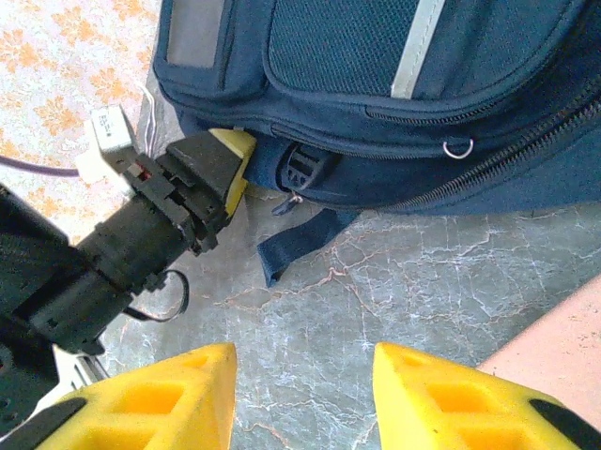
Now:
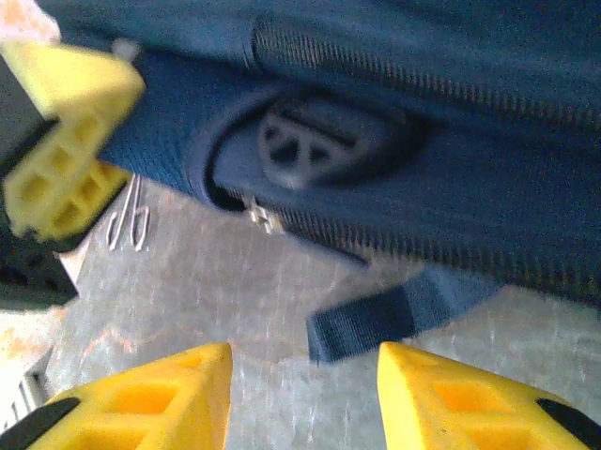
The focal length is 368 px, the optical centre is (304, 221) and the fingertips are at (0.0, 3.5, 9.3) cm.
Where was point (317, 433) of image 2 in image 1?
[290, 349]
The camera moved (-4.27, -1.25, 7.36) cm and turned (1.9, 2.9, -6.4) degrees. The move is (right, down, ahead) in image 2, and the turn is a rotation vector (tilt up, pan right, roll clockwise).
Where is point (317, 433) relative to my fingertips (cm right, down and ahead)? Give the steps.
Same point in image 1: (290, 349)
Lens distortion: small
Corrected for the turn = (290, 349) rotated by (-1.9, -2.9, 6.4) degrees = (256, 360)
Disparity in y = 360 - 433 = -73 px
Pixels from centre = 360 - 221 = 139 px
Depth = (focal length * move down - pixels from centre * move ahead) / disparity = (368 * (-1.25) - 139 * 7.36) / (-73) = (-460 - 1023.04) / (-73) = -1483.04 / (-73) = 20.3 cm
Right of the camera = (x - centre x) * depth / focal length = (317 - 304) * 20.3 / 368 = 0.7 cm
Down from the camera = (y - centre y) * depth / focal length = (433 - 221) * 20.3 / 368 = 11.7 cm
Offset = (right, down, depth) - fingertips = (0.7, 11.7, 20.3) - (0.0, 3.5, 9.3) = (0.7, 8.2, 11.0) cm
Between the fingers? no
